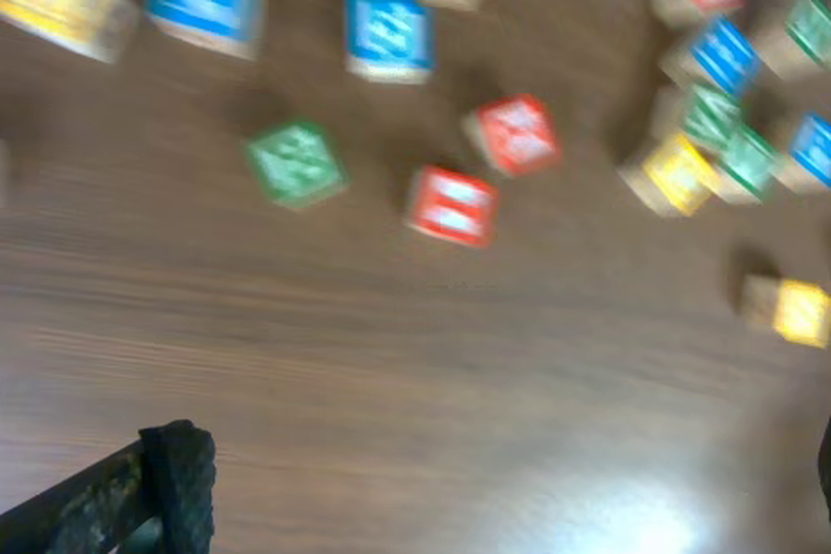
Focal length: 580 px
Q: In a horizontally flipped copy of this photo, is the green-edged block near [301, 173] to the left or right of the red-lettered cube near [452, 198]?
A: right
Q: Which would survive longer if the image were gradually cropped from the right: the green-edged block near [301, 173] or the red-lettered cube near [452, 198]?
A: the green-edged block
